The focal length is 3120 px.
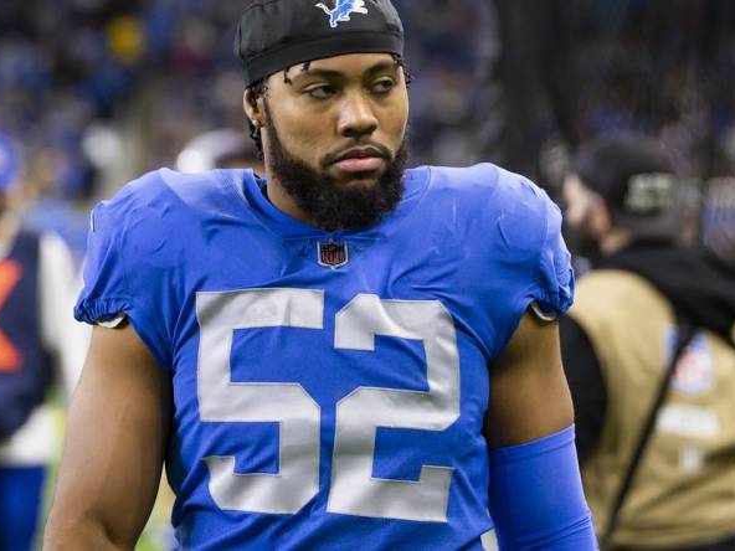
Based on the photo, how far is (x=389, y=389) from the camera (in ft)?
13.5

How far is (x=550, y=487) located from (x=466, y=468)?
254mm

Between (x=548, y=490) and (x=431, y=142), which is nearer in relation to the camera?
(x=548, y=490)

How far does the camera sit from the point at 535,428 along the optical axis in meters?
4.41

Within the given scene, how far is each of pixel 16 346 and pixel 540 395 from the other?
747 cm

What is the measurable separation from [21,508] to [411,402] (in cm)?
764

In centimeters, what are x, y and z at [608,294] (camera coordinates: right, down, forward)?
(56, 4, 730)

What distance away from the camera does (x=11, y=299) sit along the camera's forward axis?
11.7 metres

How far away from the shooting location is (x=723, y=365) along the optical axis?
7.53 m

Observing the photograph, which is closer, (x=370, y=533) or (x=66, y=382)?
(x=370, y=533)

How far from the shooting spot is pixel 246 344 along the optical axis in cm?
418

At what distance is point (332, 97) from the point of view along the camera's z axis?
423 centimetres

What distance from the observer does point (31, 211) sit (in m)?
30.6

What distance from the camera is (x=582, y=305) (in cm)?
725

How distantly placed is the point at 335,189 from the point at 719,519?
339 centimetres

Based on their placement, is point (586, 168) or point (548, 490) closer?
point (548, 490)

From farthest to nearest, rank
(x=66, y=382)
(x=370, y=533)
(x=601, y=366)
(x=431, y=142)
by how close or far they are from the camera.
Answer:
(x=431, y=142) > (x=66, y=382) > (x=601, y=366) > (x=370, y=533)

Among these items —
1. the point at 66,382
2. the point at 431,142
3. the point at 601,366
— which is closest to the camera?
the point at 601,366

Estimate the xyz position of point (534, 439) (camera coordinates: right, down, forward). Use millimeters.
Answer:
(236, 232, 4417)

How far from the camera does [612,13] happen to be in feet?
28.1

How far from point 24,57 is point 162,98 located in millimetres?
3886

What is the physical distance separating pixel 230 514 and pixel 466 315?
0.41m

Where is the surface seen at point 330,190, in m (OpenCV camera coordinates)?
(-0.05, -0.12, 4.25)
